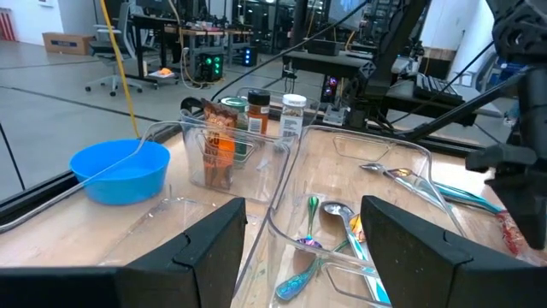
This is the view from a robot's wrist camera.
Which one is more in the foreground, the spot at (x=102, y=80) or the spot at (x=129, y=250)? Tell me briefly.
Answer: The spot at (x=129, y=250), I think.
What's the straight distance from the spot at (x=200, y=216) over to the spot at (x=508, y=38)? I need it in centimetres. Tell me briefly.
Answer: I get 44.1 cm.
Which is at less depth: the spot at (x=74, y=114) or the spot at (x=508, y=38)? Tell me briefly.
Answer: The spot at (x=508, y=38), it seems.
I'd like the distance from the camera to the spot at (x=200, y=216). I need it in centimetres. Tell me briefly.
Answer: That's 35.2 cm.
